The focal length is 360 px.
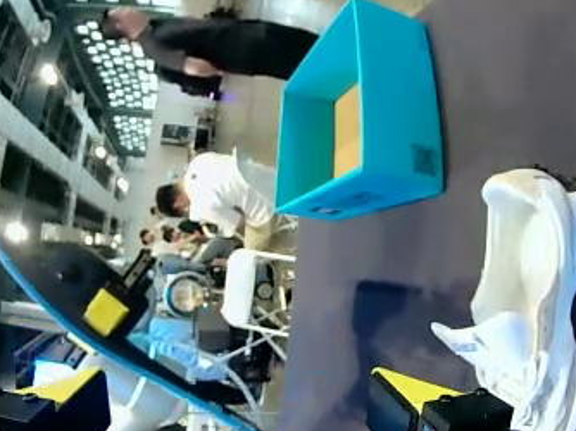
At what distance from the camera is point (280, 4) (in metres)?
4.808

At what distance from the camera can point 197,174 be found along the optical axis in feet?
7.549

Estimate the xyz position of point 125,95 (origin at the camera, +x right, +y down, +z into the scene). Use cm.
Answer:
(-331.6, -257.7, 675.9)

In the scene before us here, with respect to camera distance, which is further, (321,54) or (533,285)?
(321,54)

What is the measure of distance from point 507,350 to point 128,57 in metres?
7.685

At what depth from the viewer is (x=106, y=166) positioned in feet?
22.615

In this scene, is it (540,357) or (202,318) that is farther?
(202,318)

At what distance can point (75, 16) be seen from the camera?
5610 millimetres

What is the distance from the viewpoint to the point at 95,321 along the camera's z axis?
9.65 inches

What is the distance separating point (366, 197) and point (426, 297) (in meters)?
0.179

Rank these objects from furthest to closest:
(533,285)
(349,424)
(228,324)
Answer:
(228,324) → (349,424) → (533,285)

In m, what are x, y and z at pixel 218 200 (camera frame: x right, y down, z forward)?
(-0.438, -0.095, 2.264)

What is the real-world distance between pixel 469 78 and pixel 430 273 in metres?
0.282

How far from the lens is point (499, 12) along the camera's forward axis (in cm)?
37.3

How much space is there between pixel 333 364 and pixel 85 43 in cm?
772.0

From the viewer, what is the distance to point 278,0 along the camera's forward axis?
491.7 centimetres

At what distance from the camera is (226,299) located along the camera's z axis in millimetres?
1963

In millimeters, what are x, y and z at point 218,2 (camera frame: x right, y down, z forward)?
(-1193, -4109, 6014)

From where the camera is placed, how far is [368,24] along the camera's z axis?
483 millimetres

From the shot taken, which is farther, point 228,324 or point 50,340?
point 50,340

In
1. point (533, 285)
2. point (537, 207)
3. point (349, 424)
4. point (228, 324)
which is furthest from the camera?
point (228, 324)

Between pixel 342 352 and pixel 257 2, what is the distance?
265.27 inches

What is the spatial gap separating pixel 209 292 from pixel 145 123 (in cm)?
489.2
